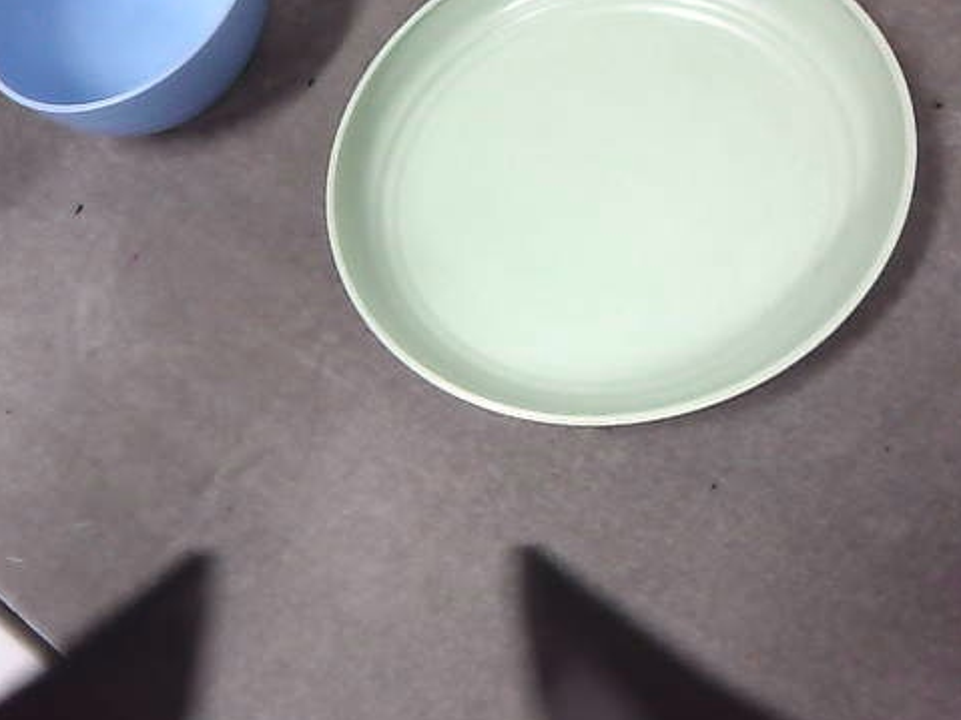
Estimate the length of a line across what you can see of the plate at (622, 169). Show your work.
Actual size ≈ 19.8 cm
Edges: (328, 174), (915, 174)
Size in pixels = 915 - 328 = 587 px
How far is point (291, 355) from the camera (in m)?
0.361
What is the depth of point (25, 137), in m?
0.449
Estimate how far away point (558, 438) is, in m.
0.318
